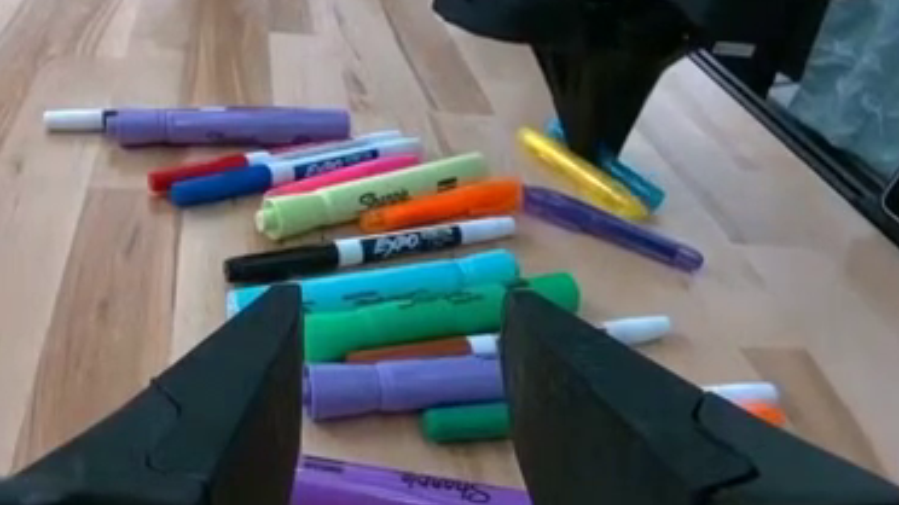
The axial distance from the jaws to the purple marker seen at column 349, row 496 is three inches.
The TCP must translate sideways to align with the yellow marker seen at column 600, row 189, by five inches to the right.
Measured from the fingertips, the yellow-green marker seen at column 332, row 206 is ten inches away.
